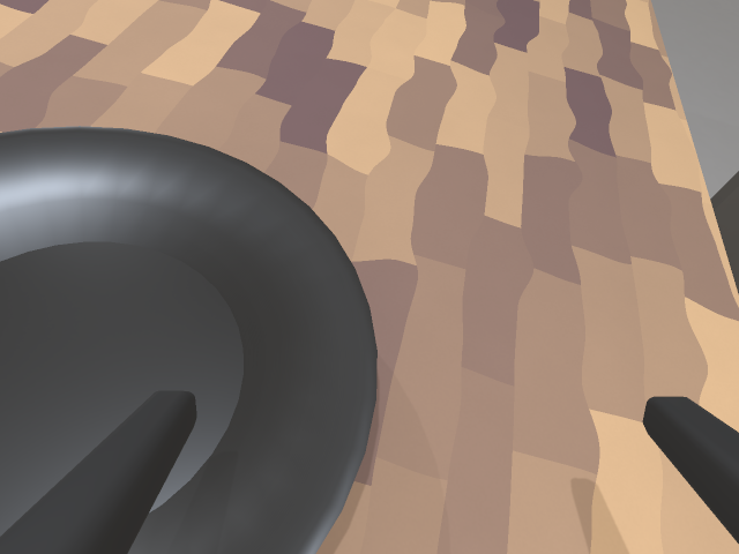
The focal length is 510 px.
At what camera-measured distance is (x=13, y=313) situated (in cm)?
12.8

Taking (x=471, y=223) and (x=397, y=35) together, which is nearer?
(x=471, y=223)

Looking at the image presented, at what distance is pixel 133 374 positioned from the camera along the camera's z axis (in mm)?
124

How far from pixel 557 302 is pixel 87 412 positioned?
13.7cm

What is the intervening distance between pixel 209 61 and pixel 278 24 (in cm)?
4.6

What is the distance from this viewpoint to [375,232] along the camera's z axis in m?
0.172

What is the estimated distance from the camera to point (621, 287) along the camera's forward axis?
17.8 cm

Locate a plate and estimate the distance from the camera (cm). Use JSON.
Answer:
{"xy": [179, 309], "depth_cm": 13.7}

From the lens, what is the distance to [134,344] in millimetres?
129

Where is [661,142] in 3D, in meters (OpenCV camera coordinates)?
(0.135, -0.062, 0.239)

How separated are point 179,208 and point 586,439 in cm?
13.1

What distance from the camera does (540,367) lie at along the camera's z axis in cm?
15.2

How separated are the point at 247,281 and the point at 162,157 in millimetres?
46

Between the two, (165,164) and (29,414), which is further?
(165,164)

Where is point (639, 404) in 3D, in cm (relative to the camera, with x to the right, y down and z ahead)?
(7.9, 3.7, 15.1)

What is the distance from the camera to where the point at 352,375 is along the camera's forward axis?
12.0 cm

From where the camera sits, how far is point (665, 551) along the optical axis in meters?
0.127

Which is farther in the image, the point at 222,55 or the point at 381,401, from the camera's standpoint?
the point at 222,55
